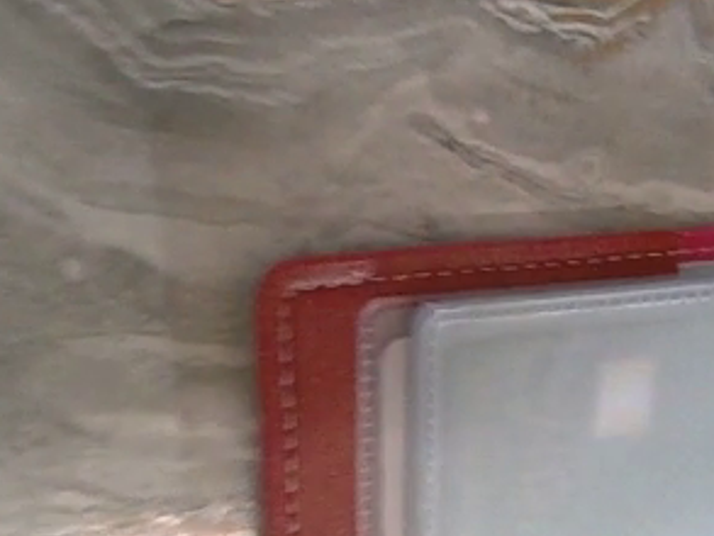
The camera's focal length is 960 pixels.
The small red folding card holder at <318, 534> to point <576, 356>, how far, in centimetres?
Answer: 4.1 centimetres
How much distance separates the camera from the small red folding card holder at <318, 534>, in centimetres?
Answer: 12.4 centimetres
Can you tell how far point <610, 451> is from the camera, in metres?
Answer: 0.129 metres
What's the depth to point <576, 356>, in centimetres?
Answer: 12.3 centimetres
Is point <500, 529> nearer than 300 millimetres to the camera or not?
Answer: yes
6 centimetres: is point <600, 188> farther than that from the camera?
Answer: yes
